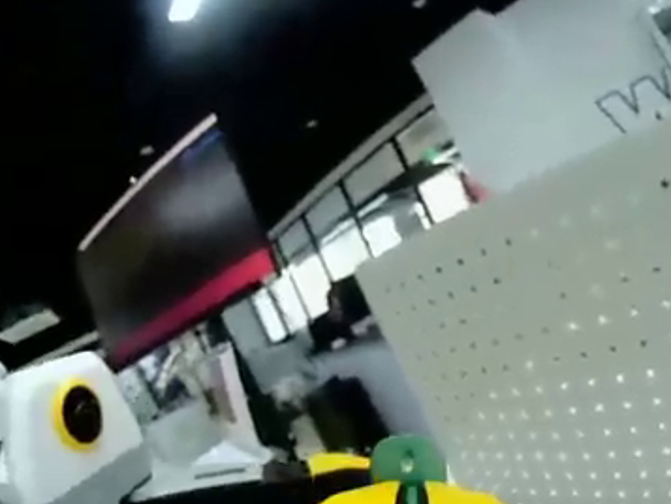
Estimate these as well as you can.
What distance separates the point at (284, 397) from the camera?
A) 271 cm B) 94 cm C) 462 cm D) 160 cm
C
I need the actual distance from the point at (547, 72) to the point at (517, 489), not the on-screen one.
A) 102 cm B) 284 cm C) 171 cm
B
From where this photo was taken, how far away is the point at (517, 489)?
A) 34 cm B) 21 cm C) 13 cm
A
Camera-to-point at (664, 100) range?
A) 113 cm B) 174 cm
B
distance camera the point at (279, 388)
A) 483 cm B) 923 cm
A
